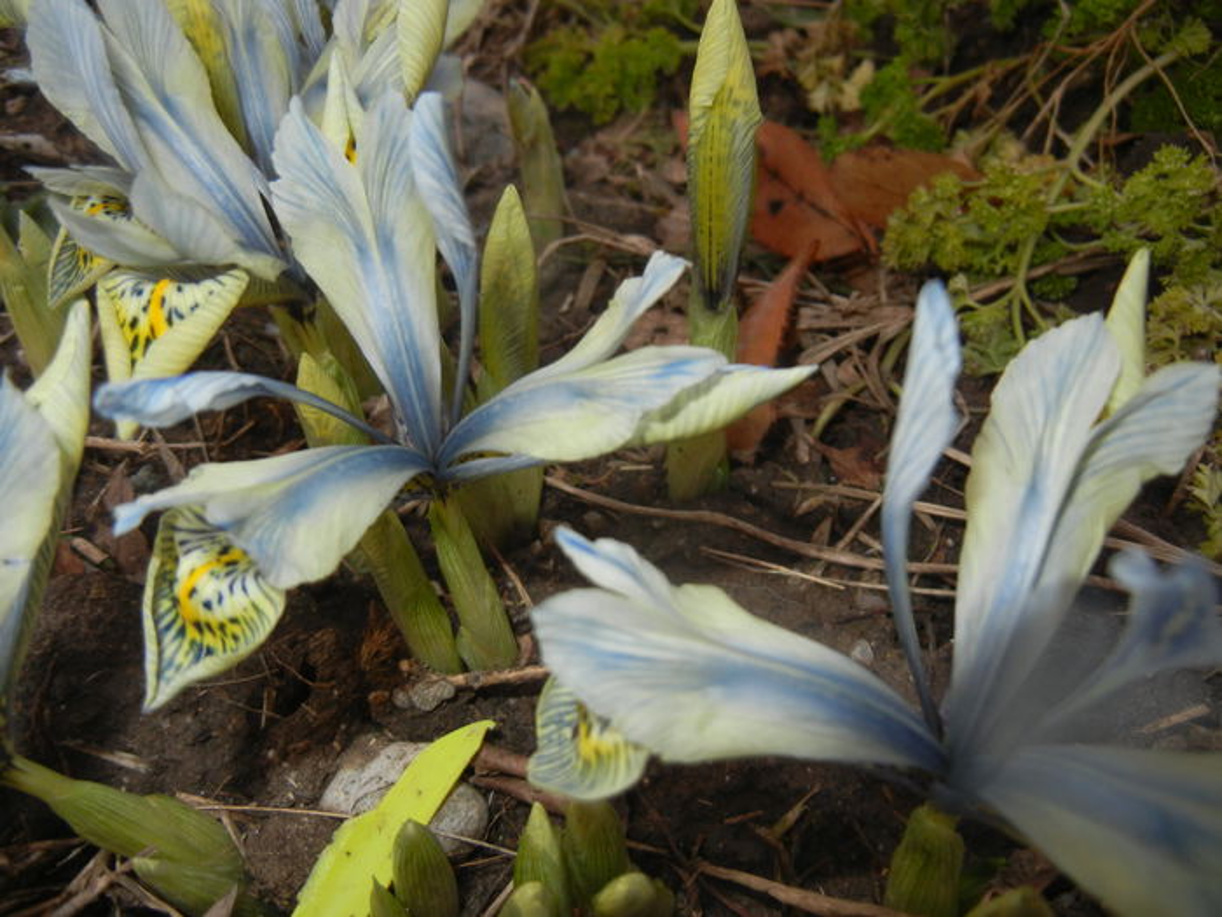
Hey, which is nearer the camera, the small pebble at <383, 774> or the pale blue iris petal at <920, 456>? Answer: the pale blue iris petal
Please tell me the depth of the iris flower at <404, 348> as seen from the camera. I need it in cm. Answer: 19.2 centimetres
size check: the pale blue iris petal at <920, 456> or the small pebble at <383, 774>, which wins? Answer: the pale blue iris petal
